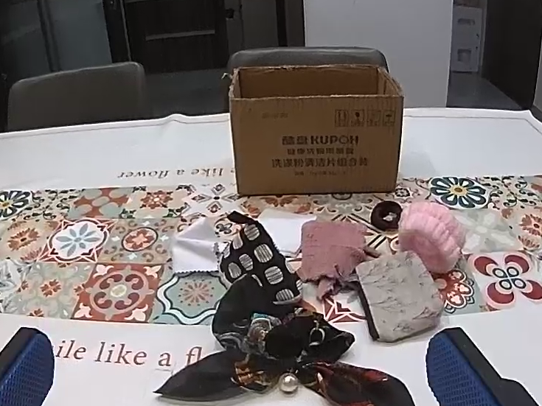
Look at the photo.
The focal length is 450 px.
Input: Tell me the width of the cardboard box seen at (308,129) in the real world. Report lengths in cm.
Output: 22.8 cm.
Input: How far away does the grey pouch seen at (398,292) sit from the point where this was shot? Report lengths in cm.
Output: 43.9 cm.
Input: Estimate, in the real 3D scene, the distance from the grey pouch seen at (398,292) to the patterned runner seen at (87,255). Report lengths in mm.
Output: 383 mm.
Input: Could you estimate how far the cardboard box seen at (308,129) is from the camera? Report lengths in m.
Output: 0.588 m.
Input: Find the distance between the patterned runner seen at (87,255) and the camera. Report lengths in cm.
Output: 56.6 cm.
